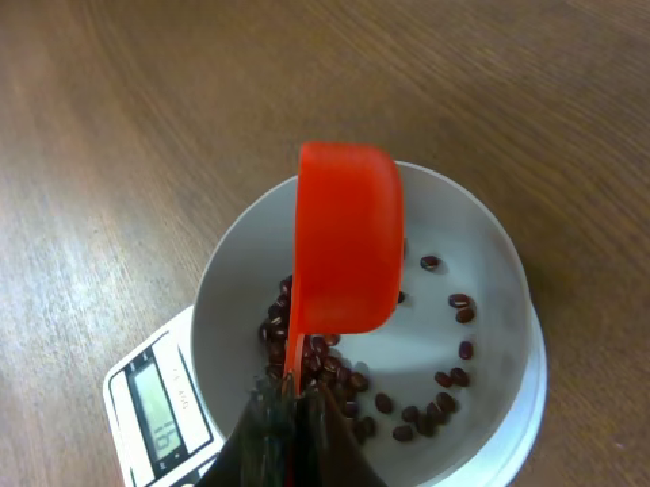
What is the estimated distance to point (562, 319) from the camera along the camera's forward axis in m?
0.209

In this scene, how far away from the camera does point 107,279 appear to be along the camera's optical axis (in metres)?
0.307

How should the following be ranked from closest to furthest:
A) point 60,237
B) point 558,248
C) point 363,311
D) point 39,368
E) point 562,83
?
point 363,311 < point 558,248 < point 562,83 < point 39,368 < point 60,237

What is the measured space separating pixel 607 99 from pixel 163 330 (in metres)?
0.278

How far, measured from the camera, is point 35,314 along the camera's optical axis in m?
0.316

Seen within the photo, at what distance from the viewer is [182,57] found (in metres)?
0.383

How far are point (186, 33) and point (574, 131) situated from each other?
332 mm

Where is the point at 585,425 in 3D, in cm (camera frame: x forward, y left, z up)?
(19.1, -11.0, -7.7)

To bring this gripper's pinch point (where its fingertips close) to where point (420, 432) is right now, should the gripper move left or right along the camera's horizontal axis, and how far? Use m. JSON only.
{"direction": "right", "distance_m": 0.041}

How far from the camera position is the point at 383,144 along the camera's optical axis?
28.0 cm

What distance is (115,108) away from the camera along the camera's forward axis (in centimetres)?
38.5

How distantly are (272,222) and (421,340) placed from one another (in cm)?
7.9

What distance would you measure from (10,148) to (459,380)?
46.5cm

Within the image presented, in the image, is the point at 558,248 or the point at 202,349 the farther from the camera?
the point at 558,248

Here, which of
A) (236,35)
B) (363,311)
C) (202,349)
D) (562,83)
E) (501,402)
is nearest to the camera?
(363,311)

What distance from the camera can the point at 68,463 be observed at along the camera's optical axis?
258 mm

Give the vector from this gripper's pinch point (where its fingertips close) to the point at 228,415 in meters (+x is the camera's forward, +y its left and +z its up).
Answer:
(0.060, 0.029, -0.027)

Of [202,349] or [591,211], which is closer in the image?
[202,349]

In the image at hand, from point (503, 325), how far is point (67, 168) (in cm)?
37.3

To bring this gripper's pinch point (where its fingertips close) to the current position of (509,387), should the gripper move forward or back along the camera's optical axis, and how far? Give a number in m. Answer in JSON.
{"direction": "forward", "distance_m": 0.040}

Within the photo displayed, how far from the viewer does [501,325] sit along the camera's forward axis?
159mm

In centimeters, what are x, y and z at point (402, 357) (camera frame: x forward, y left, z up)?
(18.2, -3.2, -4.7)

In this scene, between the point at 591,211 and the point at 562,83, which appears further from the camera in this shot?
the point at 562,83

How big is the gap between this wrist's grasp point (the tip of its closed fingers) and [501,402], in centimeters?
7.1

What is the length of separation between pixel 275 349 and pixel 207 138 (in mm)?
202

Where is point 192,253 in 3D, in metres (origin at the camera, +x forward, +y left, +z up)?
(0.292, 0.089, -0.007)

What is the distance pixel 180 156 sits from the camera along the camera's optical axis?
1.094ft
